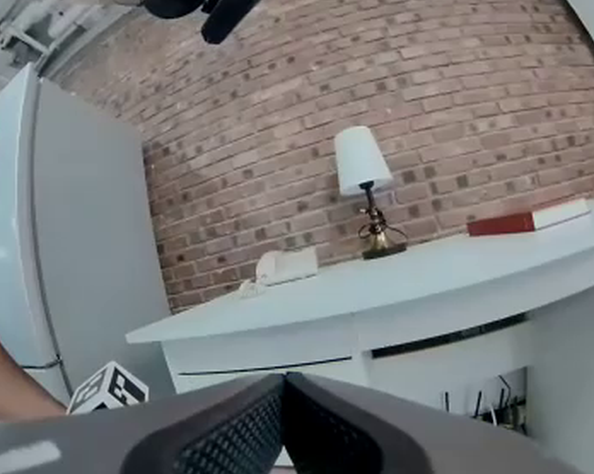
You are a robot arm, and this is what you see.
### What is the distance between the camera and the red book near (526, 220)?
Around 382 mm

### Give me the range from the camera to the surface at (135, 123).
Around 1086 mm

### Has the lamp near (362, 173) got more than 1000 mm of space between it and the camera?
No

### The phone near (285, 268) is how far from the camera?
Around 686 mm

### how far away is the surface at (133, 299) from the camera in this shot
Around 774 mm

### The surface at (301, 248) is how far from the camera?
Around 905 mm

